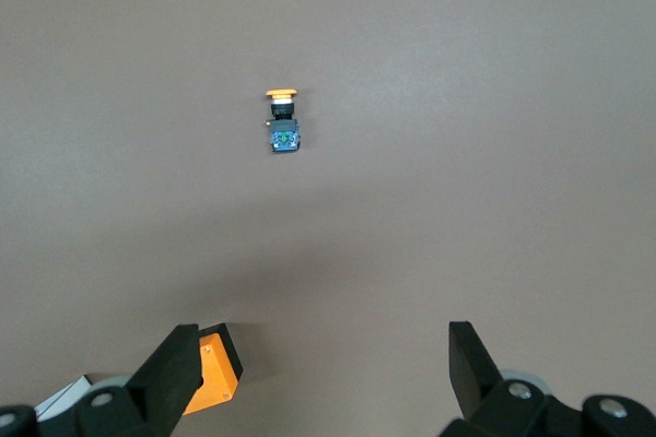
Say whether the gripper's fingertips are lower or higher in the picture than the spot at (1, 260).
lower
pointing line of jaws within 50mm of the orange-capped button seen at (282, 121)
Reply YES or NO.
NO
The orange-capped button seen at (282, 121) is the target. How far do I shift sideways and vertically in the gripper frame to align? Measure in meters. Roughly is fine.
0.07m to the left / 0.09m up
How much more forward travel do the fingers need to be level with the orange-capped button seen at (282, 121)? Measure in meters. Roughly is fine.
0.38m
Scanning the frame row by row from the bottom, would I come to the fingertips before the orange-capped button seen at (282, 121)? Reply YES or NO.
YES
